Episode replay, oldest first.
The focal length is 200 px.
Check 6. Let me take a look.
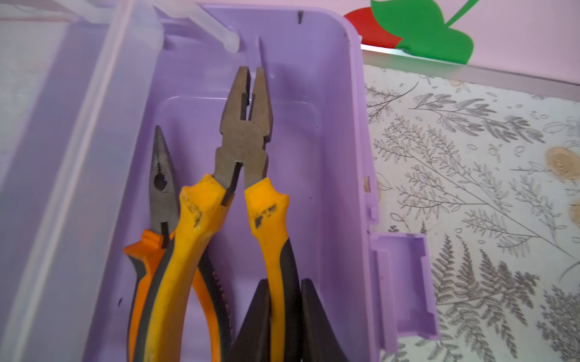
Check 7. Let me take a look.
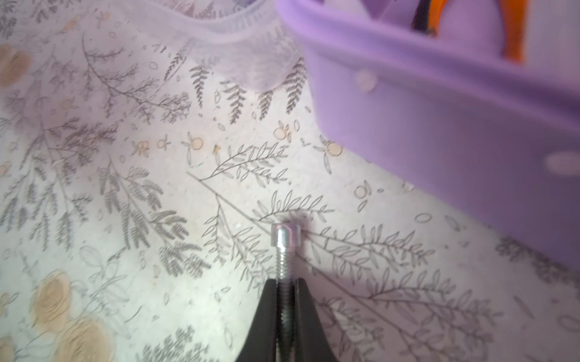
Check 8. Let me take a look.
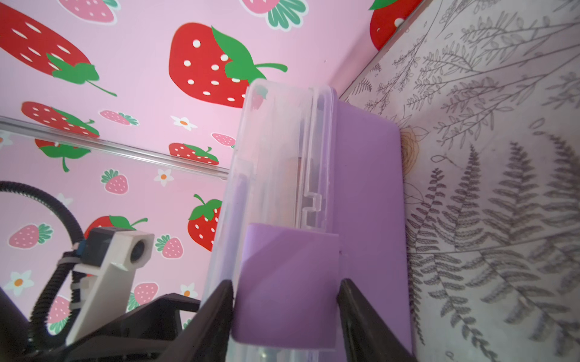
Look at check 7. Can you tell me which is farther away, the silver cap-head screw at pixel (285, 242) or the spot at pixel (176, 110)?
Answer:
The spot at pixel (176, 110) is the more distant one.
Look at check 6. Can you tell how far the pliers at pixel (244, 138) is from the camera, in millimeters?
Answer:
It's 102 millimetres away.
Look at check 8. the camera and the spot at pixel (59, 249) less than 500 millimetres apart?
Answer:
No.
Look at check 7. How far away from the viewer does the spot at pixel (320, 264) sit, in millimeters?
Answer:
Somewhere near 101 millimetres.
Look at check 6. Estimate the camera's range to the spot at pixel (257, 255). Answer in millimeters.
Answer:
That's 143 millimetres.
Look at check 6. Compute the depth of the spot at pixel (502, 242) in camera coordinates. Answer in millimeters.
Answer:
Its depth is about 149 millimetres.
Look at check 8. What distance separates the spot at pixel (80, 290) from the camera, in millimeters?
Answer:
About 188 millimetres.
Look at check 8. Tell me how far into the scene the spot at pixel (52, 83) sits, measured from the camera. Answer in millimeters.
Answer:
444 millimetres, roughly.
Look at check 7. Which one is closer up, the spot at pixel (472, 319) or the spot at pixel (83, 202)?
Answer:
The spot at pixel (472, 319) is closest.
